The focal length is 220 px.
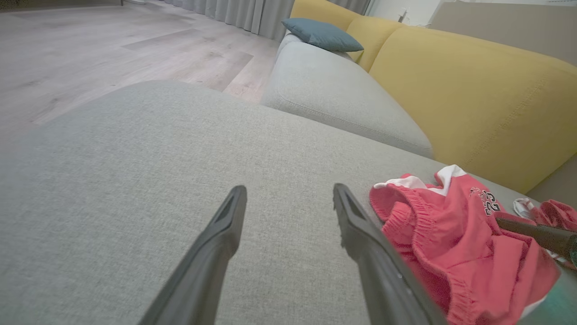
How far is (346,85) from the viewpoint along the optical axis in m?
0.775

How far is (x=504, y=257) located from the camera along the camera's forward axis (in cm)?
20.8

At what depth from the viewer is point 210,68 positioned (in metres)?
1.538

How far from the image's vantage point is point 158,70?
49.17 inches

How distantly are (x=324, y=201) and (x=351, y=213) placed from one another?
0.166 m

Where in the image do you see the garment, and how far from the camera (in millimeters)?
(450, 244), 201 millimeters

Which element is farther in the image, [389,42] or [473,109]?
[389,42]

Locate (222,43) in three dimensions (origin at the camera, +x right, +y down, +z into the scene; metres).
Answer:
(-0.665, -1.308, 2.201)

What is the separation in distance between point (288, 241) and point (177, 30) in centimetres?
258.8

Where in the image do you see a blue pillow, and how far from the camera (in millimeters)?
(322, 34), 1500 millimeters

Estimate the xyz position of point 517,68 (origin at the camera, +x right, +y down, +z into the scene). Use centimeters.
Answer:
(61.7, -28.1, 55.8)

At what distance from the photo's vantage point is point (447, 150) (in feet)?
2.268

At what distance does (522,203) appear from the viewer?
378 mm

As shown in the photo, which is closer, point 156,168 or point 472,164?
point 156,168

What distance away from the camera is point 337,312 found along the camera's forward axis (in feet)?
0.549

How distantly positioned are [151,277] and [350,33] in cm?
263.2

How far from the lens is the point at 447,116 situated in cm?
72.3

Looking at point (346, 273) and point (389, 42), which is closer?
point (346, 273)

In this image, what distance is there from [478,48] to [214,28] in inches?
111.90
